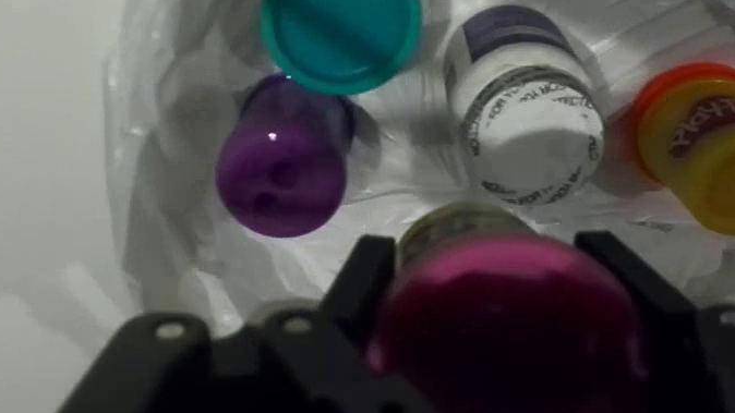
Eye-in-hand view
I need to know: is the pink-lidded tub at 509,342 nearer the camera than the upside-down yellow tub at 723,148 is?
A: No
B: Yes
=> B
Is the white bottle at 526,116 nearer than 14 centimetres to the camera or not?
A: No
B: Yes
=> A
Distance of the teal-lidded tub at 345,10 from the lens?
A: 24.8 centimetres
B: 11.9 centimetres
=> A
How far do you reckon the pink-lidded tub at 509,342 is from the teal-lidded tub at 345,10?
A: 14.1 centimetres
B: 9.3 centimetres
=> A
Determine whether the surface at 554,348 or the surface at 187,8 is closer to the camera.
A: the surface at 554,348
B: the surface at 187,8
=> A
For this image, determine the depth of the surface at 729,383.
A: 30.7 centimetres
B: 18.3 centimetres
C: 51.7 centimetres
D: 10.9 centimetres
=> D
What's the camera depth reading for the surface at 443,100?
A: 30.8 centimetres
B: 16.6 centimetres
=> A
